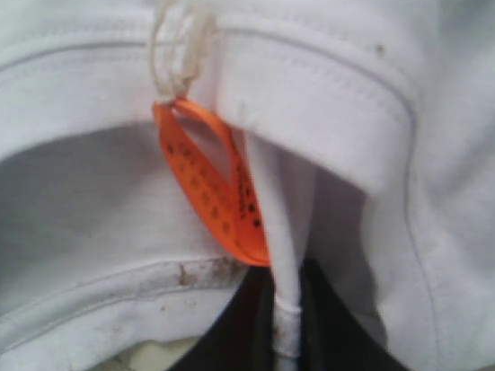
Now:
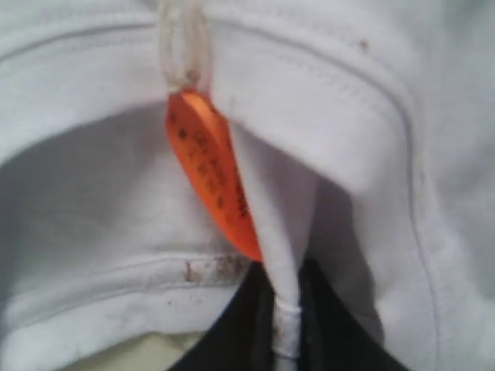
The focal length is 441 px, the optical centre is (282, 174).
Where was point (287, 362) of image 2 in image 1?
moved
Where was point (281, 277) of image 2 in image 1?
moved
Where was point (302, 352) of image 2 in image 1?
on the gripper
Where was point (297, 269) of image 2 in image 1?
on the gripper
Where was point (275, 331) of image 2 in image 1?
on the gripper
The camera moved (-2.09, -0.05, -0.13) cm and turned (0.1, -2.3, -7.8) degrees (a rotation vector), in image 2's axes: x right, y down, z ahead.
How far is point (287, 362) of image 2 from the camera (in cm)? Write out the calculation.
Same point in image 1: it moved, so can't triangulate
Estimated depth ≈ 9.0 cm
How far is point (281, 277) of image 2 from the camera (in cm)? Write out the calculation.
Same point in image 1: it moved, so can't triangulate
Estimated depth ≈ 10.0 cm
